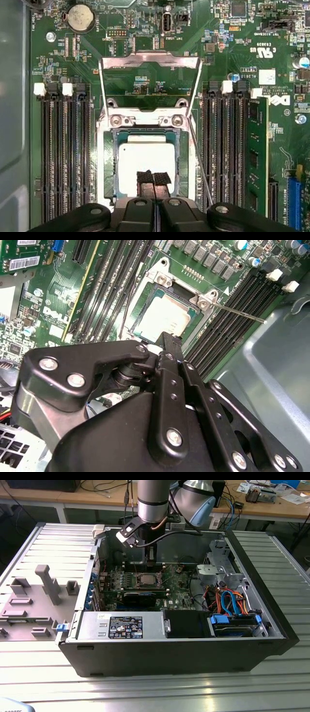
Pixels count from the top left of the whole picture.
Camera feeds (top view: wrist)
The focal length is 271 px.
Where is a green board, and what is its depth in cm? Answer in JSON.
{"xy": [238, 47], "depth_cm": 21.0}
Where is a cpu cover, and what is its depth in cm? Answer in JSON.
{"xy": [149, 58], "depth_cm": 20.9}
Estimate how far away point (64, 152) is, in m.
0.208
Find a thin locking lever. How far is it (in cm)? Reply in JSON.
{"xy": [200, 166], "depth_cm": 20.7}
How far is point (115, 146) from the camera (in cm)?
20.6
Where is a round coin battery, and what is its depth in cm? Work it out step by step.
Pixel: (80, 17)
Edge pixels: (69, 7), (91, 28)
Size in the image = √((91 − 69)² + (28 − 7)²) = 30 px
Actual size ≈ 2.3 cm
Depth = focal length × actual size / size in the image = 271 × 2.3 / 30 = 20.8 cm
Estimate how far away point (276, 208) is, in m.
0.203
